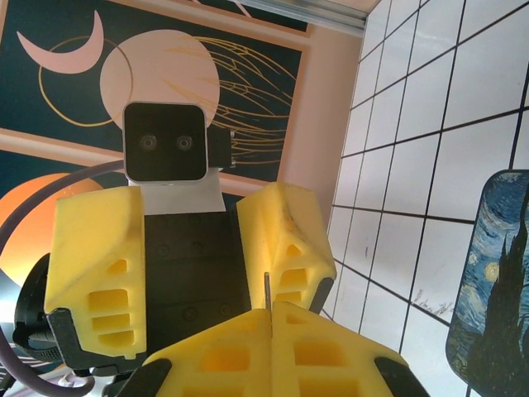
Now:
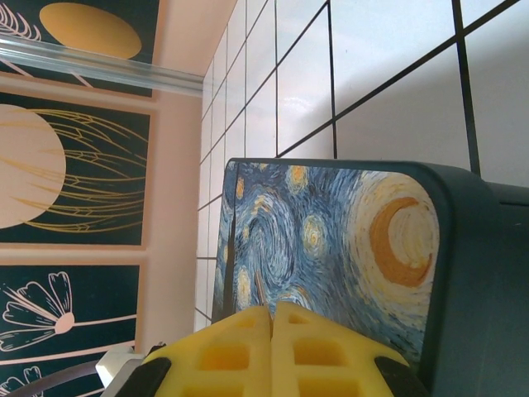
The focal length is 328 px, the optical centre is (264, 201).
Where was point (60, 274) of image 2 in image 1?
hidden
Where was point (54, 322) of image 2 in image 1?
hidden
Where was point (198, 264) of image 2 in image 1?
[334, 212]
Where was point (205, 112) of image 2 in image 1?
[366, 53]
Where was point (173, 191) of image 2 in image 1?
[313, 134]
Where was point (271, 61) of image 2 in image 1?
out of view
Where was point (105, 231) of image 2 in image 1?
[246, 164]
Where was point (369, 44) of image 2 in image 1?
out of view
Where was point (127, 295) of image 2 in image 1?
hidden
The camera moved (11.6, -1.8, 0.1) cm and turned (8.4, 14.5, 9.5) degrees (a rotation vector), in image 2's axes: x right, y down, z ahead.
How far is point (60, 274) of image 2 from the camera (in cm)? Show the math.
Match in image 1: hidden, so can't triangulate
Estimated depth ≈ 65.5 cm
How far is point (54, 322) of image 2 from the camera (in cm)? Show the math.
Match in image 1: hidden, so can't triangulate
Estimated depth ≈ 63.9 cm
